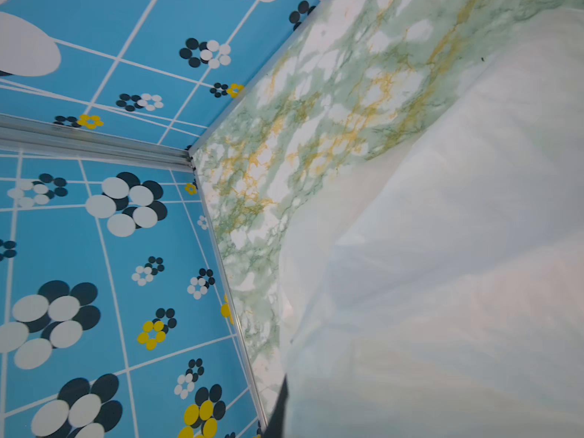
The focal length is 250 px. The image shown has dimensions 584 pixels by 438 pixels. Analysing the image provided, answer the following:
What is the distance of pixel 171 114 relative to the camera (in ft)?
1.75

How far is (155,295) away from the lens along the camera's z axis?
514mm

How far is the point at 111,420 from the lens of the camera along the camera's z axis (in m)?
0.41

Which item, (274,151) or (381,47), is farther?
(274,151)

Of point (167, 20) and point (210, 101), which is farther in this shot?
point (210, 101)

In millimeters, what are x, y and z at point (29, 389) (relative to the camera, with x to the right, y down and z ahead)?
(-341, 206, 367)

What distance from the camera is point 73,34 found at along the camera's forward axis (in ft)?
1.15

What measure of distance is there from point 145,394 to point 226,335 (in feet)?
0.56

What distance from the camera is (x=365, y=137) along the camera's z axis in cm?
34.9

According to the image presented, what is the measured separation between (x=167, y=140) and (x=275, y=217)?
0.34 m

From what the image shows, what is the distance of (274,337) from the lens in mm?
472

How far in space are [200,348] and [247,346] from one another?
0.10 metres

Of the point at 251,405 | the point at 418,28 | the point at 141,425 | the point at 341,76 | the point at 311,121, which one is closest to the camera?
the point at 418,28

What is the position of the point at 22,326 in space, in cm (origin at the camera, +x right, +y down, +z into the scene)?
(-36.9, 13.7, 38.1)

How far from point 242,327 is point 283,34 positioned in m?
0.54

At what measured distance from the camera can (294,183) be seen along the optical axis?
0.43m

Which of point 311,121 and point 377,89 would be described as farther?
point 311,121

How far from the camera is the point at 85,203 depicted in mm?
486

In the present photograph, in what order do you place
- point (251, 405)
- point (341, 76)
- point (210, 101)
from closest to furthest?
point (341, 76) < point (210, 101) < point (251, 405)

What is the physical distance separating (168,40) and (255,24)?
14.3cm

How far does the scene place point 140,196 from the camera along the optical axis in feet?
1.85

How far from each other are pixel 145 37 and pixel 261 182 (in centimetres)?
27.5

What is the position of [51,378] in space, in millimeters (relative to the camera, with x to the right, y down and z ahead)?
(-330, 204, 384)
